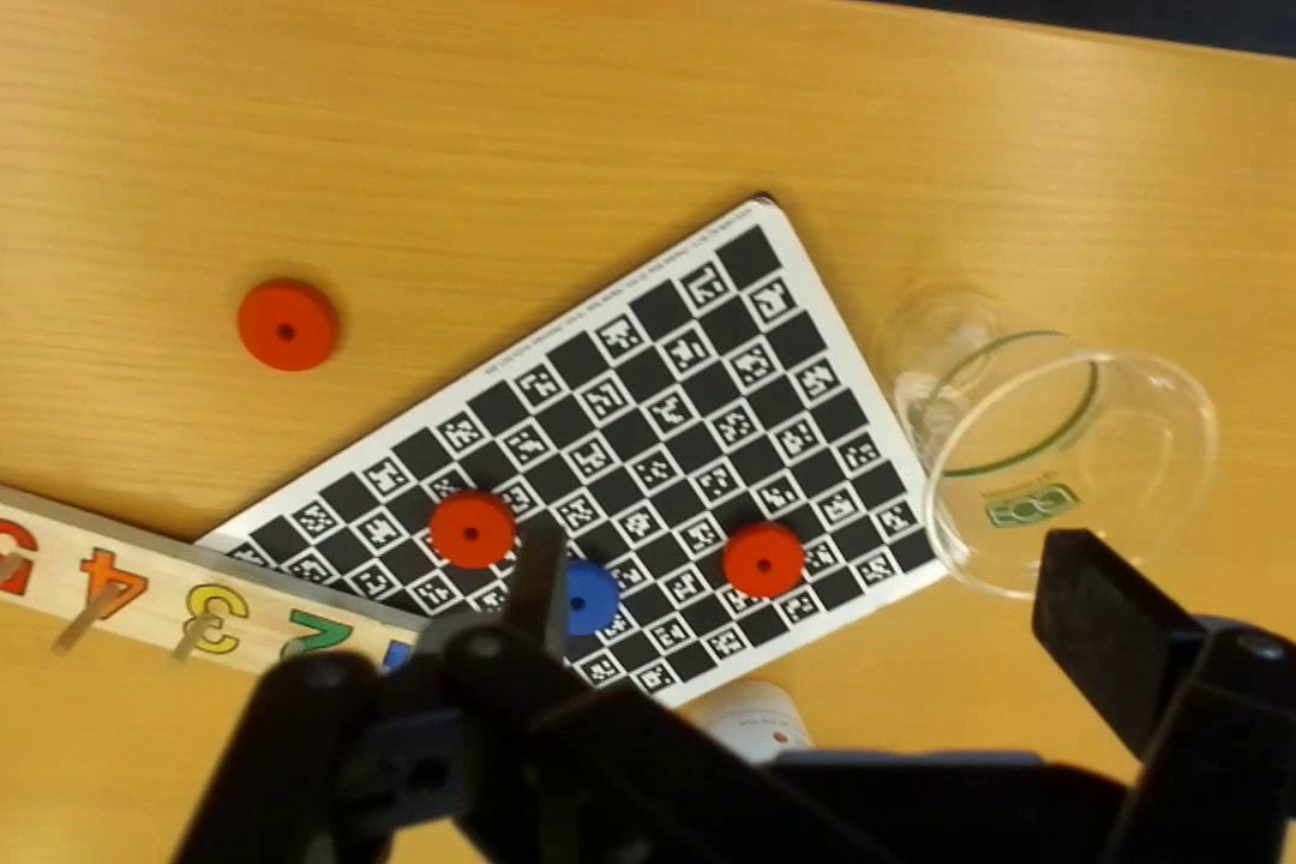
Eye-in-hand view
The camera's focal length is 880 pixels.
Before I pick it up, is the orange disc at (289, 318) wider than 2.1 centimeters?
yes
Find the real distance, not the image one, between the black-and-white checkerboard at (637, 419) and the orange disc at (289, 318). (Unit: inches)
5.7 inches
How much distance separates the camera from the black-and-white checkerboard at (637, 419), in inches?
14.7 inches
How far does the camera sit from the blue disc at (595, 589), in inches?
15.7 inches
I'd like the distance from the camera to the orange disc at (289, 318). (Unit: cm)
34.1 centimeters
